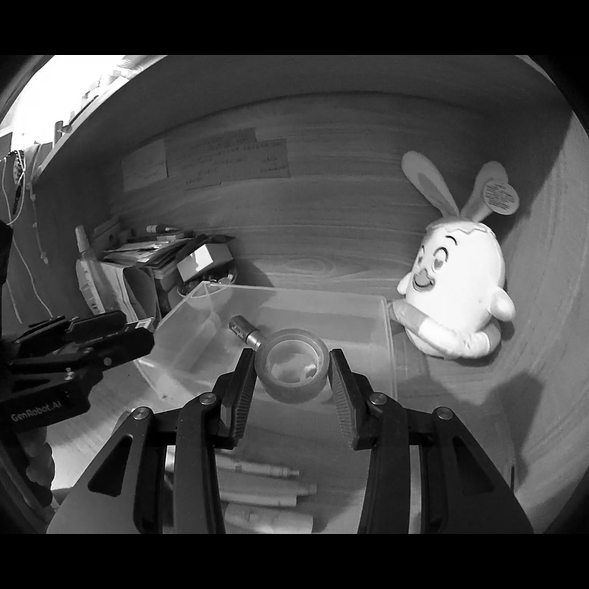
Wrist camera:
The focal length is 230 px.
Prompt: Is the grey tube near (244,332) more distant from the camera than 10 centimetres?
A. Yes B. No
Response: A. Yes

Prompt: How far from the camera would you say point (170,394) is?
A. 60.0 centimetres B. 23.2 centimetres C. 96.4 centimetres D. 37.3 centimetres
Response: B. 23.2 centimetres

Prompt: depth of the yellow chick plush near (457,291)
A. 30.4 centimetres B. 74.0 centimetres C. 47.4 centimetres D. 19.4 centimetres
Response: D. 19.4 centimetres

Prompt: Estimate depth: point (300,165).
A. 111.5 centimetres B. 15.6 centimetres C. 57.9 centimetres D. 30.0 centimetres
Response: D. 30.0 centimetres

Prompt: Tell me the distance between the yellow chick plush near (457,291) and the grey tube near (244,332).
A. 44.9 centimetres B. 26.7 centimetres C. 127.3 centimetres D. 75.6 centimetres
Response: B. 26.7 centimetres

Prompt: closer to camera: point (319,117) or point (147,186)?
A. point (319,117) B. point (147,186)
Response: A. point (319,117)

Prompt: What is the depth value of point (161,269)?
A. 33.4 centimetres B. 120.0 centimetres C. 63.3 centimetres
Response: A. 33.4 centimetres

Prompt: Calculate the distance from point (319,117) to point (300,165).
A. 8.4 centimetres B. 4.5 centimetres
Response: A. 8.4 centimetres

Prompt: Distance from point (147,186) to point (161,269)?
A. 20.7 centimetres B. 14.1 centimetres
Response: A. 20.7 centimetres

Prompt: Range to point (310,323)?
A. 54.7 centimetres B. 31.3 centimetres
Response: B. 31.3 centimetres

